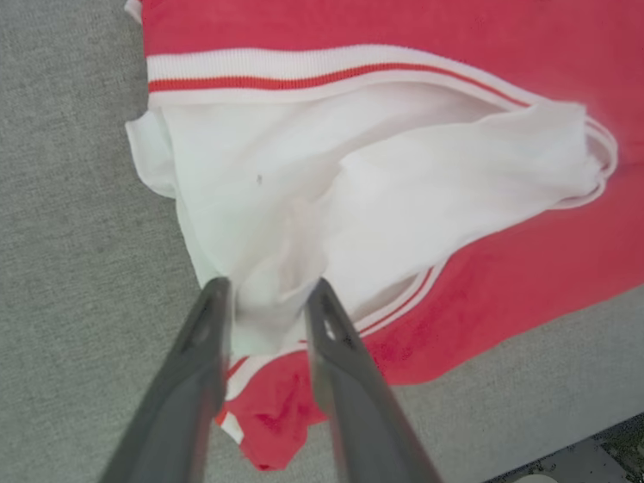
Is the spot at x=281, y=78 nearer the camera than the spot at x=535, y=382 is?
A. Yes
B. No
A. Yes
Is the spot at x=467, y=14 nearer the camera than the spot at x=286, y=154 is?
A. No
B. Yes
A. No
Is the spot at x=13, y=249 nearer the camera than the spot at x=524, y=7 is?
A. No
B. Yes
B. Yes
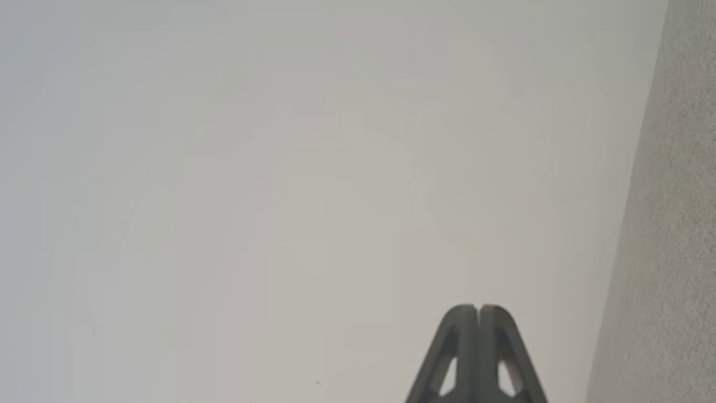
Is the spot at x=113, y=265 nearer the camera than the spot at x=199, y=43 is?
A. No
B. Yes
A. No
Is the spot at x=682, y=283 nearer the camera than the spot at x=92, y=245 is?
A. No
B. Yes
B. Yes
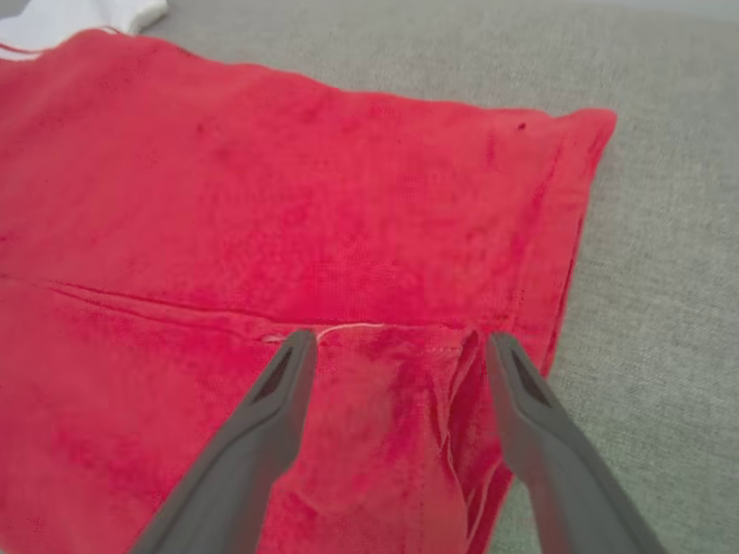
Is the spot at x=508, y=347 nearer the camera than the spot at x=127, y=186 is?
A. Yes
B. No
A. Yes
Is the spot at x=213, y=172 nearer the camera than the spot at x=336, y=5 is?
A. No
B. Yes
B. Yes
